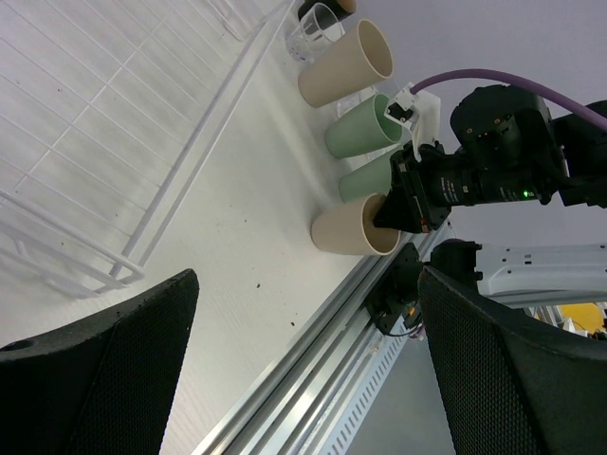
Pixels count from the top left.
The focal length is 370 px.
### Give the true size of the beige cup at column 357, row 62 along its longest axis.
14.3 centimeters.

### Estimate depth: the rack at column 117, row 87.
36.9 centimeters.

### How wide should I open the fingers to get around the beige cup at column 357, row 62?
7.2 centimeters.

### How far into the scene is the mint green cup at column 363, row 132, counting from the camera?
54.1 centimeters.

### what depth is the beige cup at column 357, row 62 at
49.8 centimeters.

